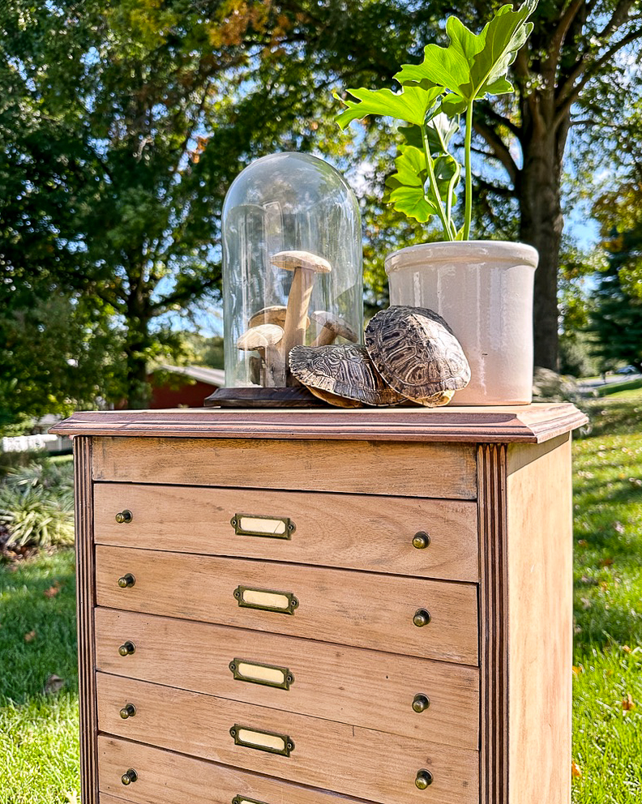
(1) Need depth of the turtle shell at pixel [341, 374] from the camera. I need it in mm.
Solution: 962 mm
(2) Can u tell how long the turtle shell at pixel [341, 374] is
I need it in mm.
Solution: 121 mm
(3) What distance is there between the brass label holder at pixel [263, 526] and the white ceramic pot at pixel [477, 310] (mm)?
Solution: 319 mm
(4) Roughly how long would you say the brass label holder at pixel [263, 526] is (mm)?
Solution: 67 mm
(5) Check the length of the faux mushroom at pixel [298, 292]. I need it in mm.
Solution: 127 mm
